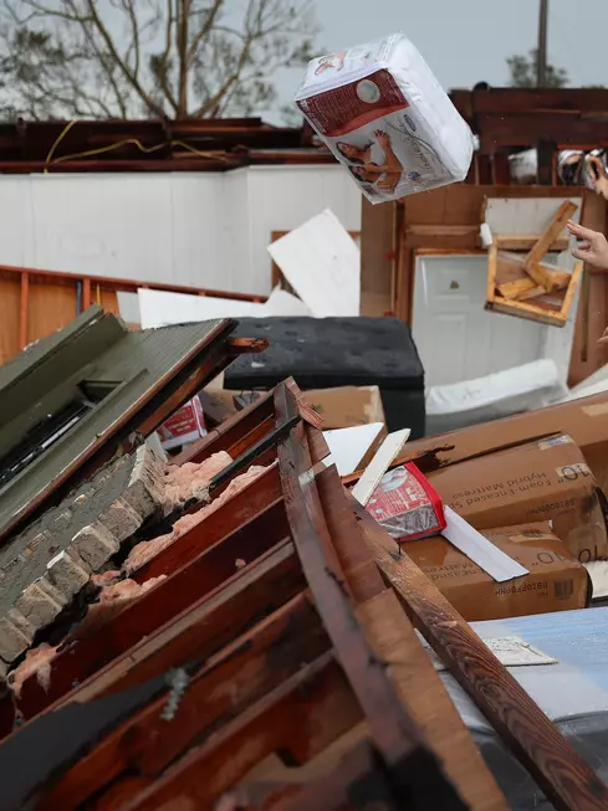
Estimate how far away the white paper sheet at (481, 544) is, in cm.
279.5
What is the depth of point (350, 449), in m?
3.365
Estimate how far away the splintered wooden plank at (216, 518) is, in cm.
167.1
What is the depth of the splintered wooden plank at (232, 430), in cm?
267.8
